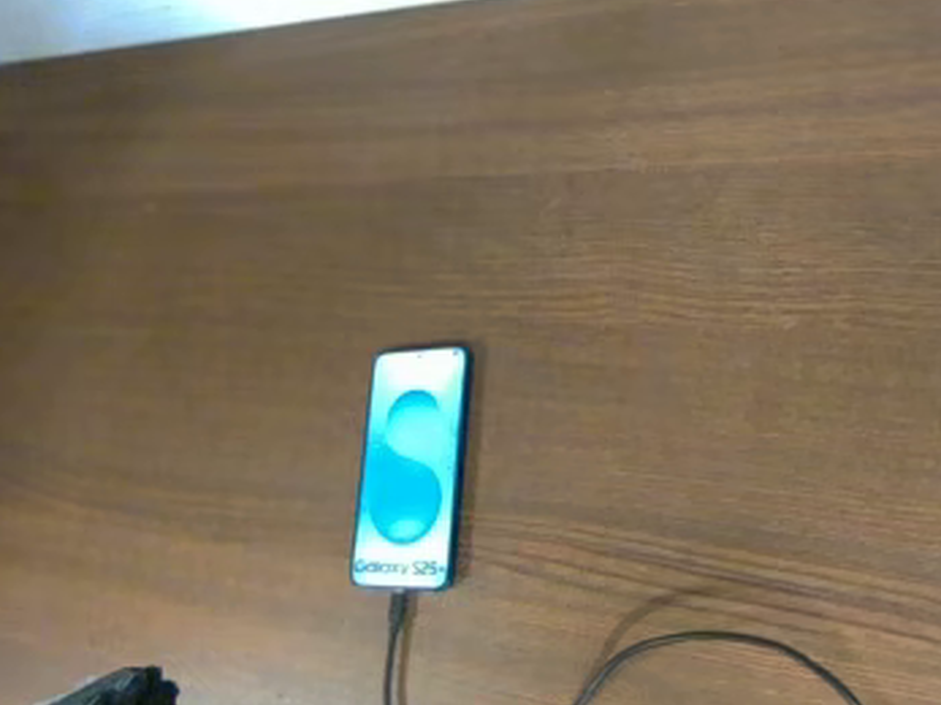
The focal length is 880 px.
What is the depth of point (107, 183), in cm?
77.0
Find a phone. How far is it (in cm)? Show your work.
Pixel: (421, 386)
Edges: (402, 586), (421, 348)
Size in pixels = sqrt((421 - 402)^2 + (586 - 348)^2) = 239 px
Real size ≈ 15.6 cm
Depth = focal length * real size / size in pixels = 880 * 15.6 / 239 = 57.4 cm
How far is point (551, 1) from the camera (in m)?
0.637
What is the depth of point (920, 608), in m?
0.450
